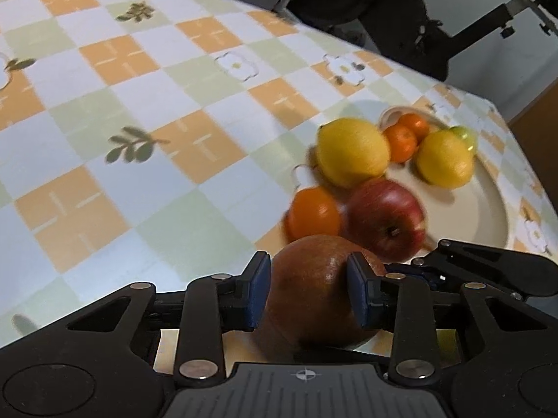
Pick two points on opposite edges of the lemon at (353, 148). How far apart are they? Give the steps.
True size: about 5.8 cm
Endpoints: (318, 164), (384, 136)
Apparent size = sqrt((384 - 318)^2 + (164 - 136)^2) = 72 px
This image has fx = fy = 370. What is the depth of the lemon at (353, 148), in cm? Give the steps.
Depth = focal length * true size / apparent size = 370 * 5.8 / 72 = 29.8 cm
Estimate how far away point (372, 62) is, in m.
0.503
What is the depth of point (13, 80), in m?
0.205
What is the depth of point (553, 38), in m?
1.160
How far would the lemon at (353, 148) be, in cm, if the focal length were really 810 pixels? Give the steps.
Depth = focal length * true size / apparent size = 810 * 5.8 / 72 = 65.2 cm
